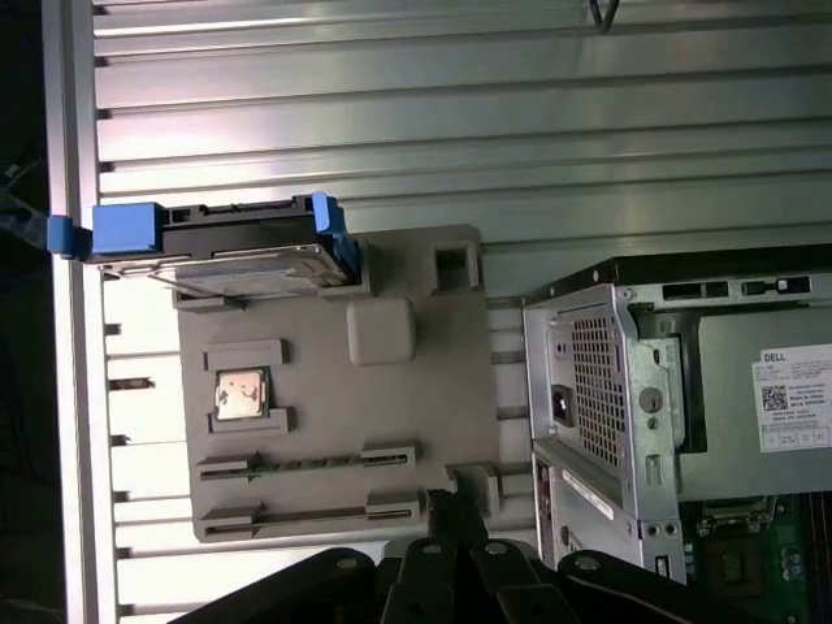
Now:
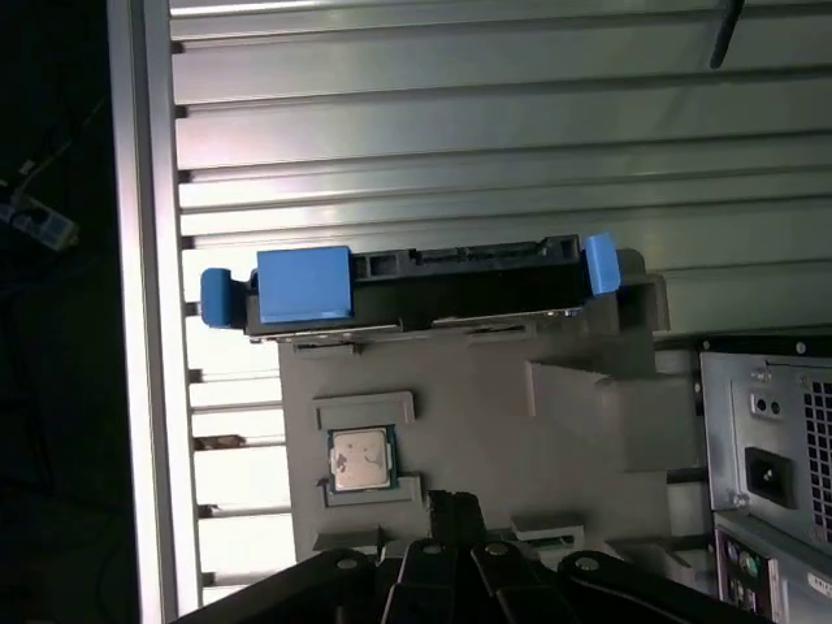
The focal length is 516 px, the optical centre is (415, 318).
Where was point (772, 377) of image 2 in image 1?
[561, 323]
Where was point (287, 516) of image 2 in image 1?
[184, 444]
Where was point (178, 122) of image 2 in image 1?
[100, 123]
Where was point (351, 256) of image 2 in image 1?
[158, 209]
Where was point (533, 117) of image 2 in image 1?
[390, 118]
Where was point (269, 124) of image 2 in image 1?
[174, 124]
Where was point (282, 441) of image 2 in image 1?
[180, 381]
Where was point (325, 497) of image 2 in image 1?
[210, 424]
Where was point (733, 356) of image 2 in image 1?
[545, 311]
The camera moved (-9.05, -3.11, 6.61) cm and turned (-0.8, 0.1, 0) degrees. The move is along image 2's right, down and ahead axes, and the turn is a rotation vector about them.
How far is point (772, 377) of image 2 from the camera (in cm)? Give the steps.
Match in image 1: (561, 323)
Lens distortion: small
Without the rotation = (561, 323) rotated by (0.8, -0.1, 0) degrees = (560, 316)
Shift in x = 560 − 772 = -212 px
Pixels from centre = 560 − 415 = 145 px
Depth = (focal length × move right − pixels from centre × move ahead) / shift = (516 × (-9.05) − 145 × 6.61) / (-212) = (-4669.8 − 958.45) / (-212) = -5628.25 / (-212) = 26.5 cm
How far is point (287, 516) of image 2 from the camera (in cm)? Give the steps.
Match in image 1: (184, 444)
Lens distortion: small
Without the rotation = (184, 444) rotated by (0.8, -0.1, 0) degrees = (184, 436)
Shift in x = 184 − 287 = -103 px
Pixels from centre = 184 − 415 = -231 px
Depth = (focal length × move right − pixels from centre × move ahead) / shift = (516 × (-9.05) − (-231) × 6.61) / (-103) = (-4669.8 − (-1526.91)) / (-103) = -3142.89 / (-103) = 30.5 cm
